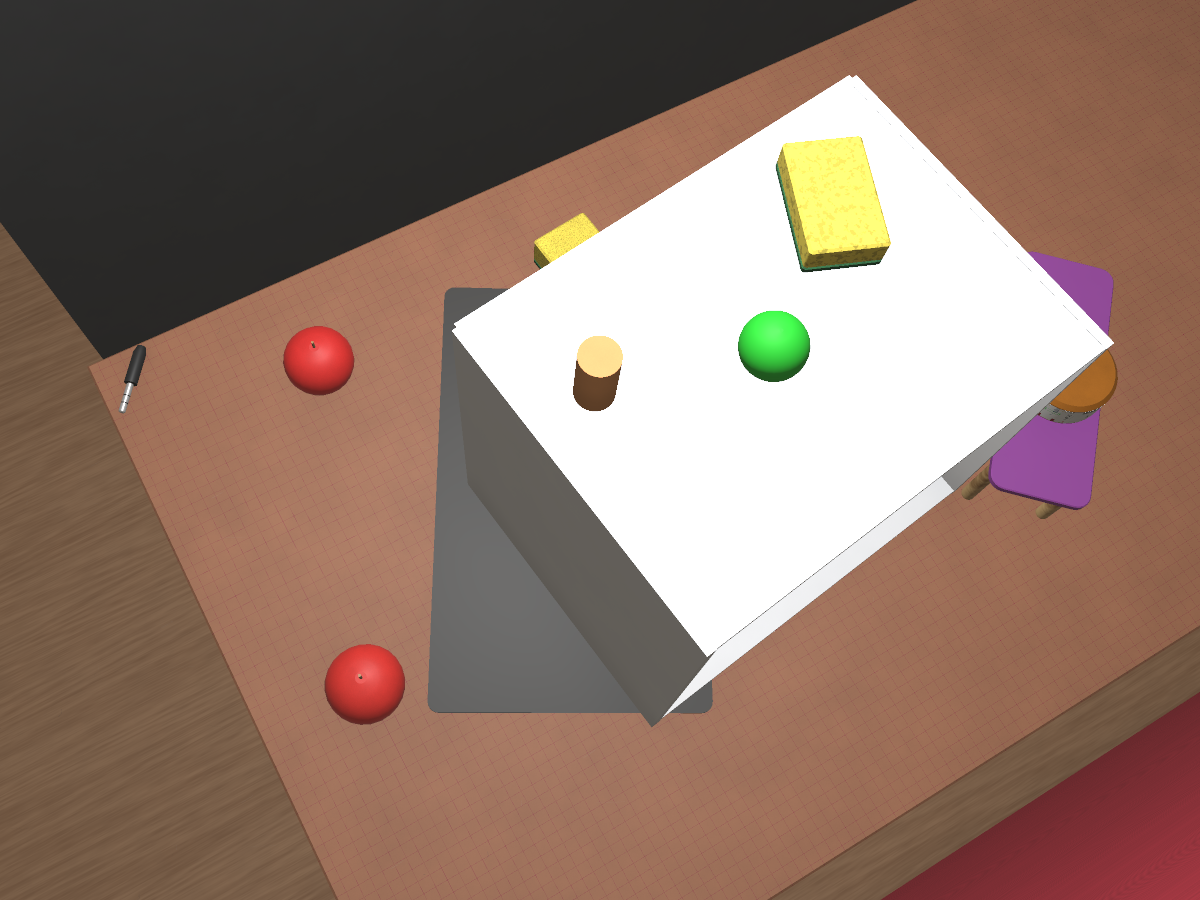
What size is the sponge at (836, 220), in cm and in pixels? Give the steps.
Physical size: about 9.7 cm
Edges: (817, 140), (848, 267)
Apparent size = sqrt((848 - 817)^2 + (267 - 140)^2) = 131 px
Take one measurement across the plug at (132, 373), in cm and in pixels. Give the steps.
Physical size: about 6.8 cm
Edges: (121, 412), (141, 345)
Apparent size = sqrt((141 - 121)^2 + (412 - 345)^2) = 70 px
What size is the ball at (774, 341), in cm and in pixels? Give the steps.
Physical size: about 4.7 cm
Edges: (774, 310), (774, 381)
Apparent size = 381 - 310 = 71 px
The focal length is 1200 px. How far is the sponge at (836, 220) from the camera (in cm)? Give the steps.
Depth = focal length * physical size / apparent size = 1200 * 9.7 / 131 = 88.9 cm
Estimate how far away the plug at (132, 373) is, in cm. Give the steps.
Depth = focal length * physical size / apparent size = 1200 * 6.8 / 70 = 116.6 cm
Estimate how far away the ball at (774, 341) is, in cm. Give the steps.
Depth = focal length * physical size / apparent size = 1200 * 4.7 / 71 = 79.4 cm
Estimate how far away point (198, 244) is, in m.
1.329
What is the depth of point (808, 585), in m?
1.104
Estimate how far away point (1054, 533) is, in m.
1.150
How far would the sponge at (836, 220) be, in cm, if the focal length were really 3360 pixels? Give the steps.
Depth = focal length * physical size / apparent size = 3360 * 9.7 / 131 = 248.8 cm
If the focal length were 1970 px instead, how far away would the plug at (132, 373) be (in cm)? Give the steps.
Depth = focal length * physical size / apparent size = 1970 * 6.8 / 70 = 191.4 cm
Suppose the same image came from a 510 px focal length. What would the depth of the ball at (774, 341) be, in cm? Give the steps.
Depth = focal length * physical size / apparent size = 510 * 4.7 / 71 = 33.8 cm
